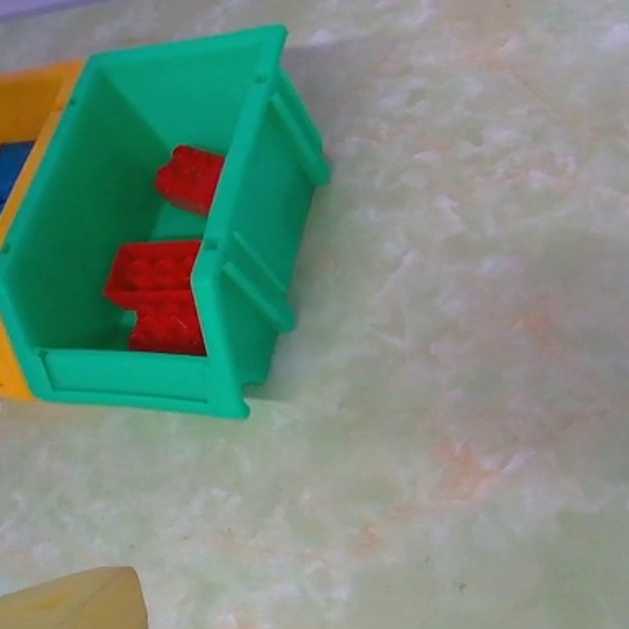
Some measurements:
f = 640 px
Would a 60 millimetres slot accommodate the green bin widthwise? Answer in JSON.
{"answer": false}
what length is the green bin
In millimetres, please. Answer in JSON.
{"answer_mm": 185}
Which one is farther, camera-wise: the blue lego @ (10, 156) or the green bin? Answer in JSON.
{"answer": "blue lego"}
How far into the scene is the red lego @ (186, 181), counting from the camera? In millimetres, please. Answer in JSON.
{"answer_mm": 359}
